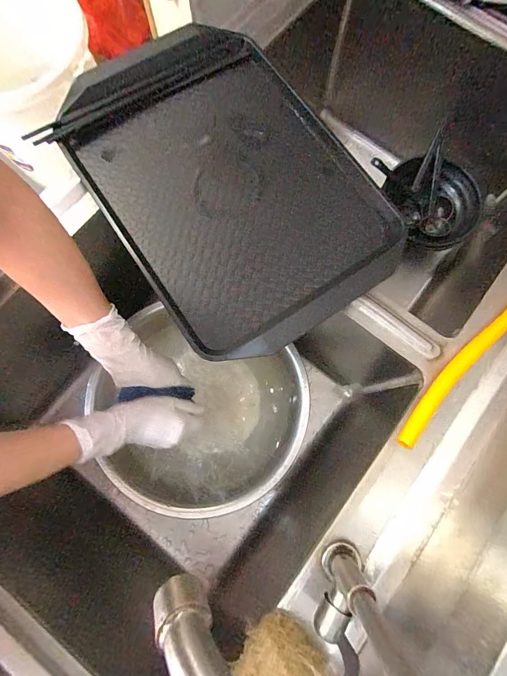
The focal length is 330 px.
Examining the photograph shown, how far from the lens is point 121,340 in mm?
421

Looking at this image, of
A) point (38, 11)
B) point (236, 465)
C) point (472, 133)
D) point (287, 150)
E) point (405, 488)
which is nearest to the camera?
point (405, 488)

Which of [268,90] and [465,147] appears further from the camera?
[465,147]

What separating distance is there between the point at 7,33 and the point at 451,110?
3.990 feet

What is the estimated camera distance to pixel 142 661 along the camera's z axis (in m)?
0.409

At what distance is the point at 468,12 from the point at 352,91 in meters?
0.224

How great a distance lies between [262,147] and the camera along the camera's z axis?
1.458ft

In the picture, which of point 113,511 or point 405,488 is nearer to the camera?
point 405,488

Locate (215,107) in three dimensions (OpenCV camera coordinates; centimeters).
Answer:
(-5.2, -31.4, 45.3)

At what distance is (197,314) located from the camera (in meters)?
0.394

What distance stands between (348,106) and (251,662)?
93.3 cm

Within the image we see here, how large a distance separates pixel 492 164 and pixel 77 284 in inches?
30.16

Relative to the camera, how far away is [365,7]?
0.564m

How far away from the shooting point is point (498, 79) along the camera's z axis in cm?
54.1

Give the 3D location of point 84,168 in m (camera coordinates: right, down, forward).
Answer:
(-0.214, -0.214, 0.421)

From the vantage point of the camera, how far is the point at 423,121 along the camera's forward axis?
0.656 m

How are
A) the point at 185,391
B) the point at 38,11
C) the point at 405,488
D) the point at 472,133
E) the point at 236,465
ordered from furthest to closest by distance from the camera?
the point at 38,11 > the point at 472,133 > the point at 236,465 > the point at 185,391 > the point at 405,488

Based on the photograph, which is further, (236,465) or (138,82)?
(236,465)

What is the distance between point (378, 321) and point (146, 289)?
38.2 centimetres

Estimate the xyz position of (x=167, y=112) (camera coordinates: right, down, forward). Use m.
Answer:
(-0.117, -0.308, 0.455)

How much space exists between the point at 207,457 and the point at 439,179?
72.8cm

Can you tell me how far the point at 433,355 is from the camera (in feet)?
1.283

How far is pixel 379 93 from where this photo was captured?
66.6 cm
